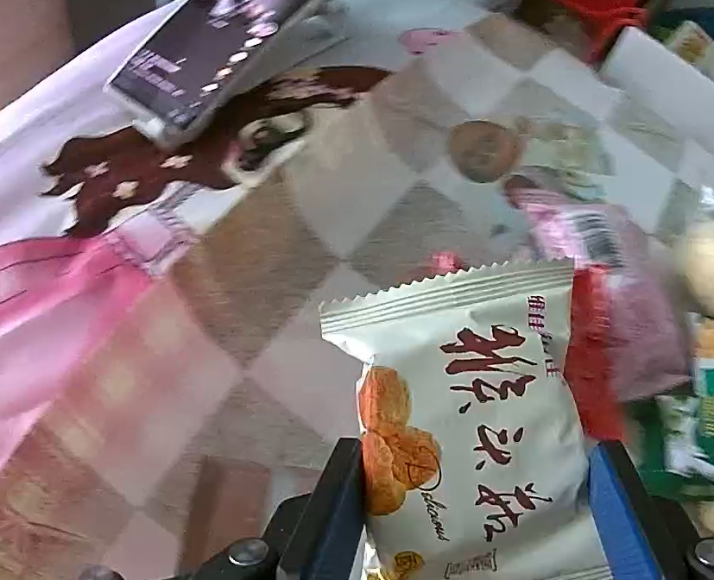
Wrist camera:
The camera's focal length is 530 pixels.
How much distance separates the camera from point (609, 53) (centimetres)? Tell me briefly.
Point (609, 53) sits 38.0 centimetres from the camera.
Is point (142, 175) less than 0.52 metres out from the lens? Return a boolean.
True
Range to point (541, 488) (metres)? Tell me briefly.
Point (541, 488) sits 0.109 metres from the camera.
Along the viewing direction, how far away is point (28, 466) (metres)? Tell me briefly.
The depth of point (28, 466) is 0.142 metres.
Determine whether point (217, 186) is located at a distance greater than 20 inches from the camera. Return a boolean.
False
